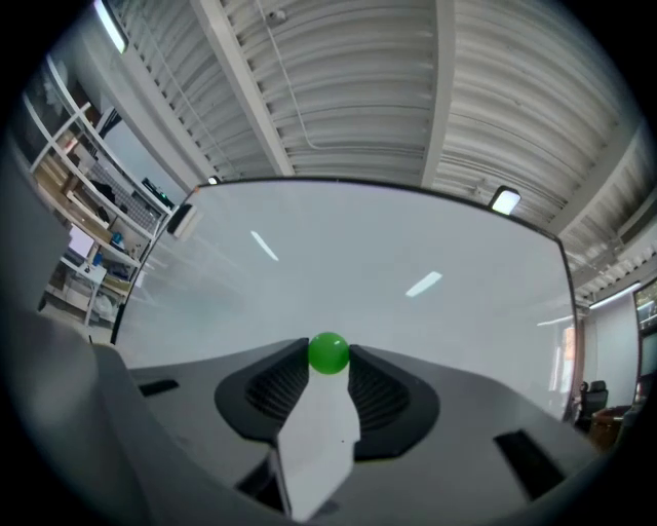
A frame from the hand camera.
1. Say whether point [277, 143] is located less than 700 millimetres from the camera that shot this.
no
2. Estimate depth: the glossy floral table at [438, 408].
I can't find the glossy floral table in this picture.
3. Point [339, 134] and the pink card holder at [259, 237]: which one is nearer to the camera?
I don't see any pink card holder in this image.
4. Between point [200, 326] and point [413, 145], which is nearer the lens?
Point [200, 326] is closest.
